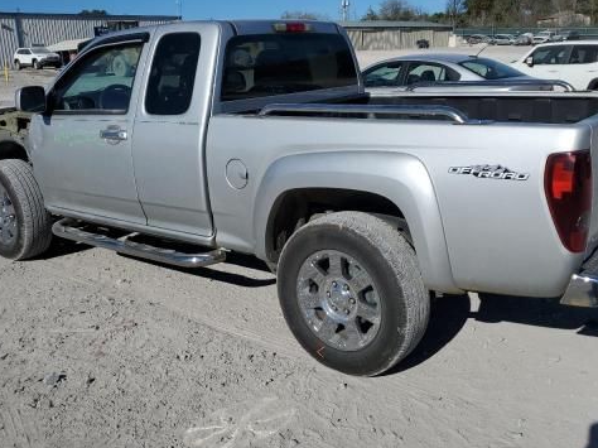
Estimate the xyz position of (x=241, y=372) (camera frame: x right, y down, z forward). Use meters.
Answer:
(-0.32, 0.82, 3.72)

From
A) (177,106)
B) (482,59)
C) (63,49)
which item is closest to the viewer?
(177,106)

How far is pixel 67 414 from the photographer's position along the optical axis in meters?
3.40

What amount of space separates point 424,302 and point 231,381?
1.15 m

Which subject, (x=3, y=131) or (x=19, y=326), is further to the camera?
(x=3, y=131)

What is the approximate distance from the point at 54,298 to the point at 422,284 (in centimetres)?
287

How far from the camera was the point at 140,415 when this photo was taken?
11.0ft

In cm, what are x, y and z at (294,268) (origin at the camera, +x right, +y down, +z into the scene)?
(-2, 24, 364)

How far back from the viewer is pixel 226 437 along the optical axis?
3.16 meters

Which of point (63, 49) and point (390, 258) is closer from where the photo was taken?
point (390, 258)

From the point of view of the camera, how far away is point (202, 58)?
4.06 meters

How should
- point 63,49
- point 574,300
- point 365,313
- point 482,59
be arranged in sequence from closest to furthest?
1. point 574,300
2. point 365,313
3. point 482,59
4. point 63,49

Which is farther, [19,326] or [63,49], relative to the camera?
[63,49]

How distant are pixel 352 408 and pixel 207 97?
6.50 feet

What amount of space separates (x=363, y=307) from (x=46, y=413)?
1687mm

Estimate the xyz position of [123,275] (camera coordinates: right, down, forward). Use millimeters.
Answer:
(-1381, 404, 5287)

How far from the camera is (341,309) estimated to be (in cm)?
359

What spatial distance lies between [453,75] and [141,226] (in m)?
7.06

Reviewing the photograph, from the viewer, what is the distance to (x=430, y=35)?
73133 mm

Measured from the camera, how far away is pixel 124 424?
3296 mm

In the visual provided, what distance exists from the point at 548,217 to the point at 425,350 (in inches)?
54.3

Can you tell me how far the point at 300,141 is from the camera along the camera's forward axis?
3.51 metres

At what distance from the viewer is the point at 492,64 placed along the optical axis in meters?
10.8
